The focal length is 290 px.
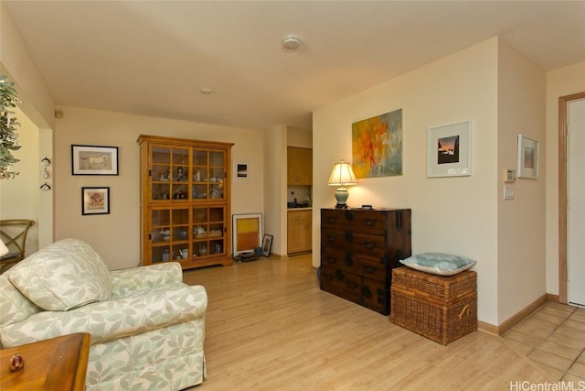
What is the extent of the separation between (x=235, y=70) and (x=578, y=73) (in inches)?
130

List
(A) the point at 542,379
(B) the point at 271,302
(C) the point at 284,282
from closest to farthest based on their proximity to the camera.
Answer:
(A) the point at 542,379, (B) the point at 271,302, (C) the point at 284,282

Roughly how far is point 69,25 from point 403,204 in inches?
125

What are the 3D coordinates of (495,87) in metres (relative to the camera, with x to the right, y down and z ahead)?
(1.61, -0.85, 2.29)

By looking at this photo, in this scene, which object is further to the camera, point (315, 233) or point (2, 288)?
point (315, 233)

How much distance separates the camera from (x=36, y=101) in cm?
267

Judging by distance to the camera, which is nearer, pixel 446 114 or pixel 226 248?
pixel 446 114

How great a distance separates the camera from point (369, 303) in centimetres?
282

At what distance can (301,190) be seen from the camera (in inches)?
235

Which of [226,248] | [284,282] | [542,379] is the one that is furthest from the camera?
[226,248]

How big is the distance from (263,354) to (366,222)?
148 cm

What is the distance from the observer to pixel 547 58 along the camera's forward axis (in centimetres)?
267

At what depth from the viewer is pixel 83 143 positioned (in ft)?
13.2

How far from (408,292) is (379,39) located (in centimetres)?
206

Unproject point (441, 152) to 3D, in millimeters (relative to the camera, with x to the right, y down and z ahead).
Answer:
(1360, -391, 2637)

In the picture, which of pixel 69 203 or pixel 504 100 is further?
pixel 69 203

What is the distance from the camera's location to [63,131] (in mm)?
3893

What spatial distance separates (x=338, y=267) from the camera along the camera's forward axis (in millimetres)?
3166

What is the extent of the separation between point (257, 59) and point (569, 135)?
3125 mm

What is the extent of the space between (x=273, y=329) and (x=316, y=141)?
2.62 meters

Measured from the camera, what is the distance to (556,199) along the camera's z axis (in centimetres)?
292

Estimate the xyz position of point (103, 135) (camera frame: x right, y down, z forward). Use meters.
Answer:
(-2.70, -0.86, 4.14)

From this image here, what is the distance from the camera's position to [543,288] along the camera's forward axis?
2922 mm
